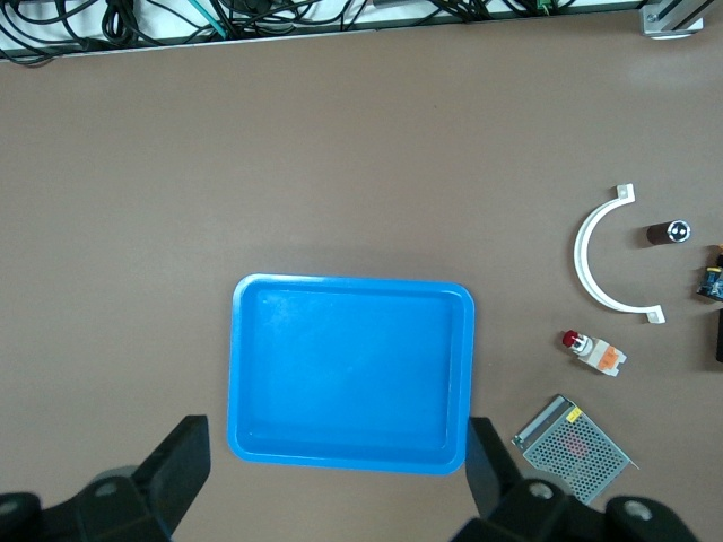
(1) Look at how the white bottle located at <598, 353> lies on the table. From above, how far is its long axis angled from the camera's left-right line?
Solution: 27 deg
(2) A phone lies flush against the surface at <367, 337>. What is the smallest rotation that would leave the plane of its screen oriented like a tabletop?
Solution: 0 deg
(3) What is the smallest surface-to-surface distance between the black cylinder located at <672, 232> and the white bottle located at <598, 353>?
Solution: 6.0 inches
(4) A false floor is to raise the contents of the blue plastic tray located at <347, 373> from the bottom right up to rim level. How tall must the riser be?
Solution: 1.0 inches
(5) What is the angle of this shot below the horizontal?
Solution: 88 deg
